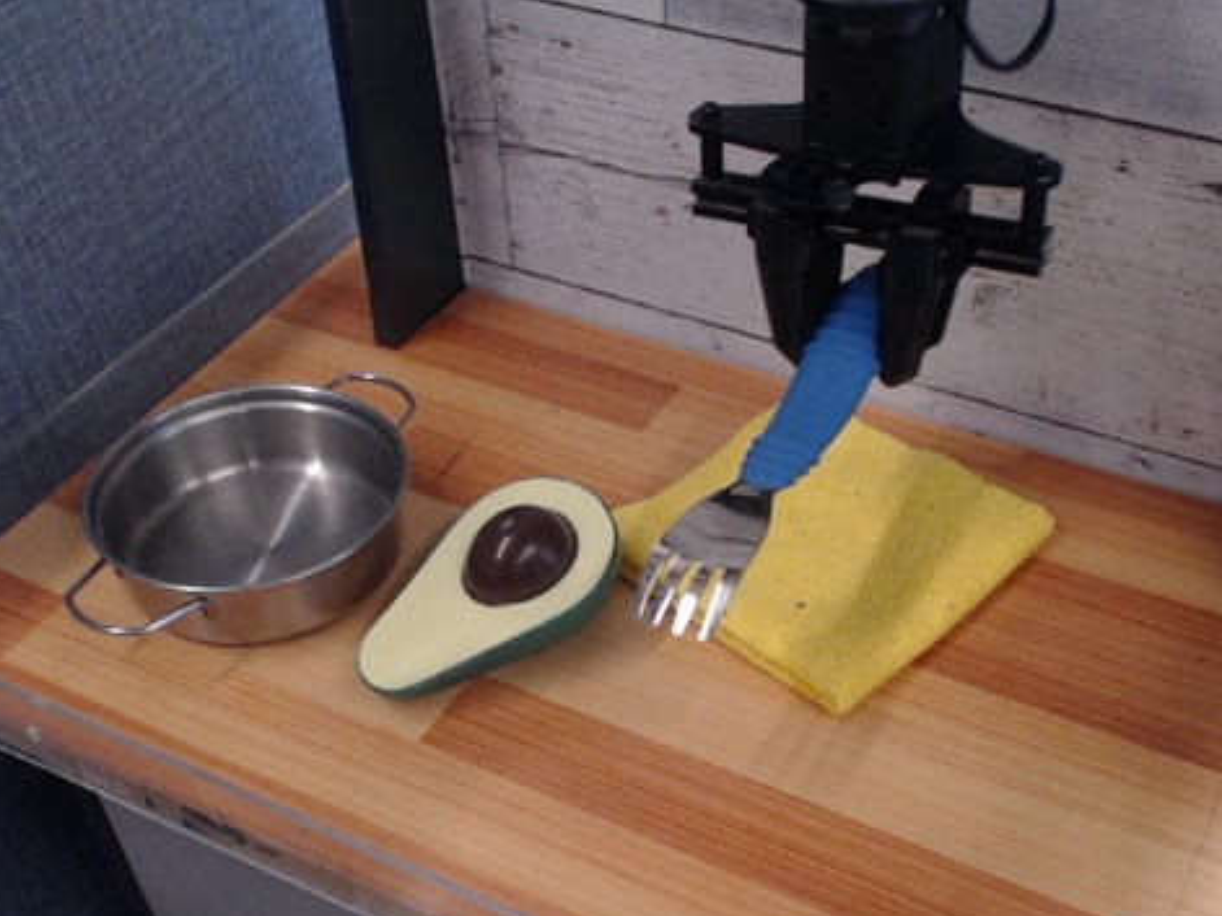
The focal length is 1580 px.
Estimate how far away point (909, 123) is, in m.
0.398
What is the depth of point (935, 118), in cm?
41.6
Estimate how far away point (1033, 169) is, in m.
0.402
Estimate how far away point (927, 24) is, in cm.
39.0
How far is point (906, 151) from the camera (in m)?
0.404
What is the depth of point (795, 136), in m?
0.422
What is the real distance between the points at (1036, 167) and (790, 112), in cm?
7.2
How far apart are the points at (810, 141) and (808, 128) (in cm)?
0.3
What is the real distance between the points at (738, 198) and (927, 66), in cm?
6.7
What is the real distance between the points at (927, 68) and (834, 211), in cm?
4.7
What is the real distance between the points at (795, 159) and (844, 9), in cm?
5.0
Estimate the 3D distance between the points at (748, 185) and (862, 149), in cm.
4.4
